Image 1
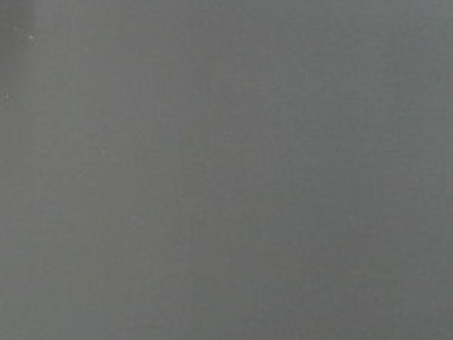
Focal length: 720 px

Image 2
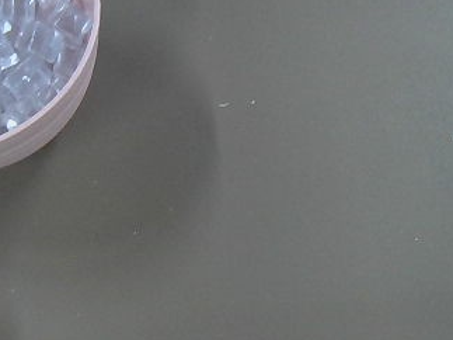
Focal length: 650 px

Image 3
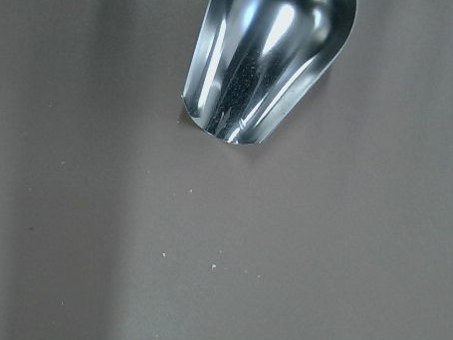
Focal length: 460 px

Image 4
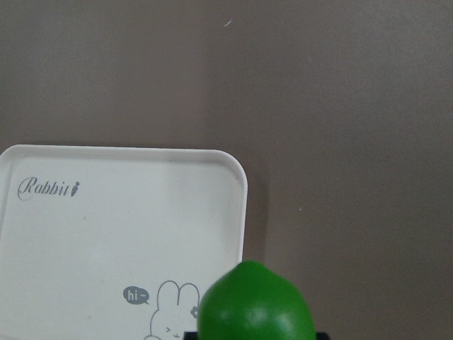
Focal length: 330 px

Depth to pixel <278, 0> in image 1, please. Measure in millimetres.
412
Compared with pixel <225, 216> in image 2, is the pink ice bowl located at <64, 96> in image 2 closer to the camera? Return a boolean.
True
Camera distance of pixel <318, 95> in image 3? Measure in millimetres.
360
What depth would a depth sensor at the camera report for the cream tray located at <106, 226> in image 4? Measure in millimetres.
337
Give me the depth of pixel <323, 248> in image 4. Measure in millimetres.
272
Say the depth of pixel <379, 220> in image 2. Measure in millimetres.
479
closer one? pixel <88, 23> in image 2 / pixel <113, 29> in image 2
pixel <88, 23> in image 2
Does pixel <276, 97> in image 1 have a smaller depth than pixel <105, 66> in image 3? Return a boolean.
False
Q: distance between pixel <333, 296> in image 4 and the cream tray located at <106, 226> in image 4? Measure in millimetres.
227
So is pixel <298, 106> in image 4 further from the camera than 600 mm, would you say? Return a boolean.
False
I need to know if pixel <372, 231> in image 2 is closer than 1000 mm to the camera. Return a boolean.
True
